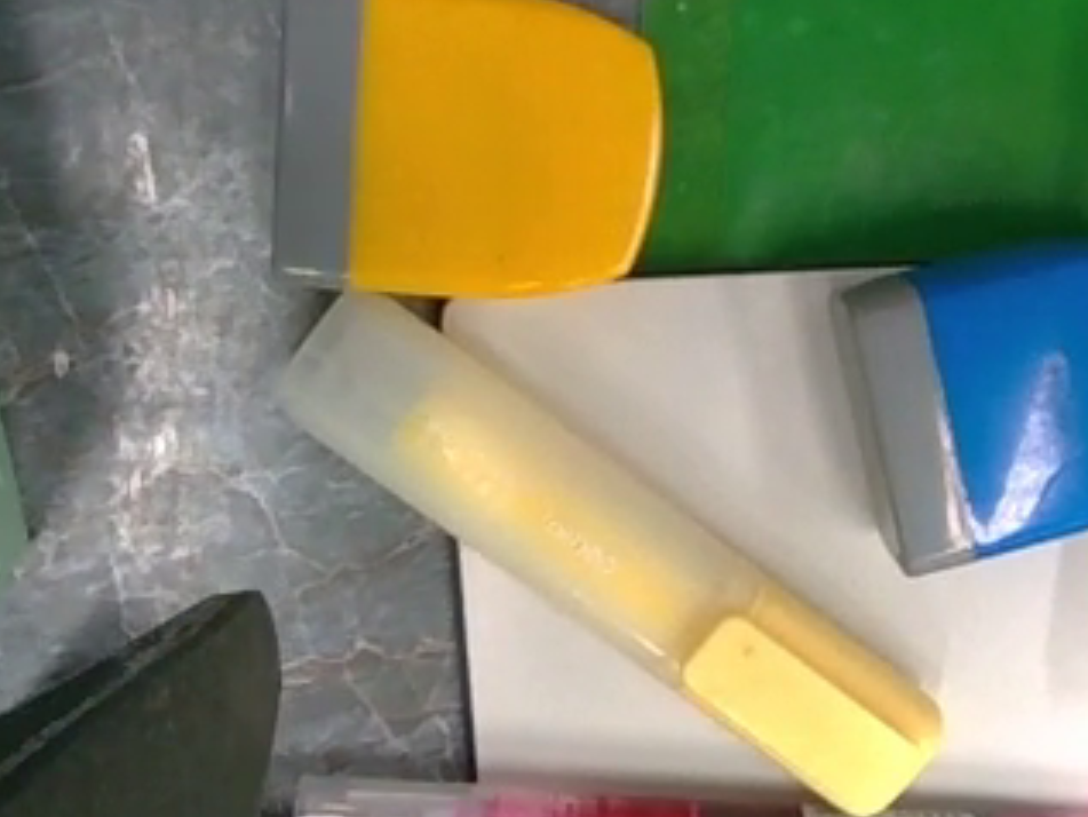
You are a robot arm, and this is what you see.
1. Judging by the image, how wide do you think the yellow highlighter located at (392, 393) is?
22 mm.
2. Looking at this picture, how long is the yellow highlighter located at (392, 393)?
115 mm.
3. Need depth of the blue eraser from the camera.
214 mm.
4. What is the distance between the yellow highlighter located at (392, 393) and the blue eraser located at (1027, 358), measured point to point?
92 mm.
